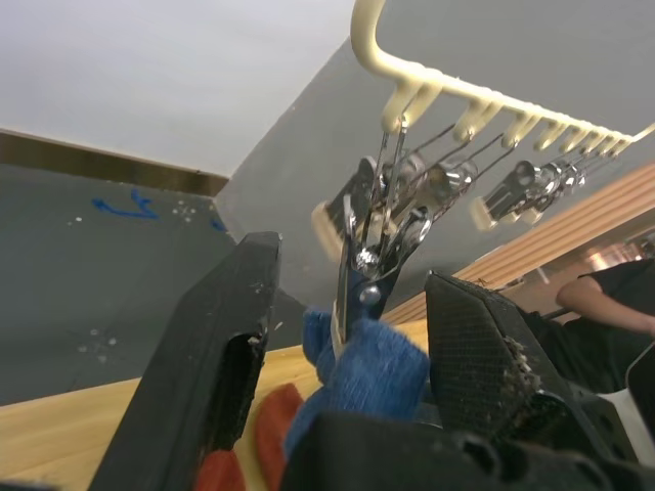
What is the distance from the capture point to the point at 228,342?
60 millimetres

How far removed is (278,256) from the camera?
8.6 cm

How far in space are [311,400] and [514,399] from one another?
43mm

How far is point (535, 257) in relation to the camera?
542mm

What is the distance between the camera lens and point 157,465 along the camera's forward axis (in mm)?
43

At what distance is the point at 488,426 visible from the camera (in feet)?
0.220

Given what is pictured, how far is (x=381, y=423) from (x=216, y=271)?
45 millimetres

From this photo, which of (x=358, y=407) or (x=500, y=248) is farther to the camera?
(x=500, y=248)

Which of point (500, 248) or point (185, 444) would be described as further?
point (500, 248)

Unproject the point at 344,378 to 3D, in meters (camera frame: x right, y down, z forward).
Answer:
(0.004, 0.027, 0.082)

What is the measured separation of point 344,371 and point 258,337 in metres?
0.028

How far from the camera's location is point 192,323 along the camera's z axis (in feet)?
0.208

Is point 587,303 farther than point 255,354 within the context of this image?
Yes

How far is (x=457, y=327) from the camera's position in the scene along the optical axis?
8.5 cm

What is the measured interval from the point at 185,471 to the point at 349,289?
0.225ft

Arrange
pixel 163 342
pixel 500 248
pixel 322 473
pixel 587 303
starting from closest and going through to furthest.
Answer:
pixel 322 473
pixel 163 342
pixel 500 248
pixel 587 303

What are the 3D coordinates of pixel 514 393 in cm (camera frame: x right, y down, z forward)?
(3.0, 2.4, 6.4)

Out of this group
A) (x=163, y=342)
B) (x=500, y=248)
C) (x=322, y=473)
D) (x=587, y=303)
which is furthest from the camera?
(x=587, y=303)

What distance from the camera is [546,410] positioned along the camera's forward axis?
61 mm

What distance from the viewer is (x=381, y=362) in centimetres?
8.2

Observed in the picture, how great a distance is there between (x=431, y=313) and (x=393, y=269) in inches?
0.61

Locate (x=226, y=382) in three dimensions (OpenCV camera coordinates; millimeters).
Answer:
(-15, 21, 61)
